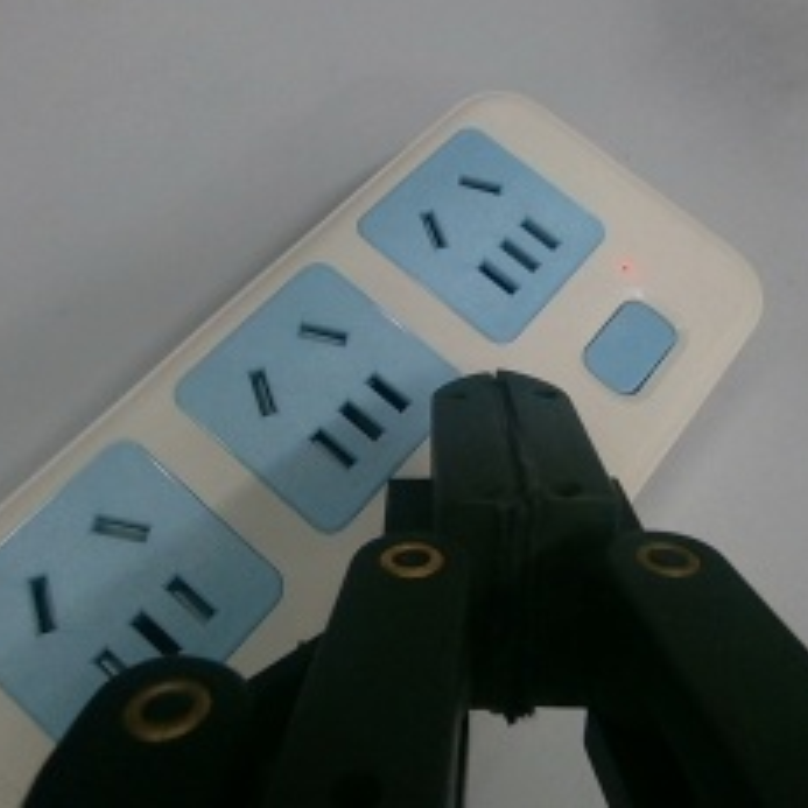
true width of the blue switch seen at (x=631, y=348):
0.5 inches
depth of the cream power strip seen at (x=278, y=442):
4.5 inches
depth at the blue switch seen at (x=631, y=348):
5.2 inches
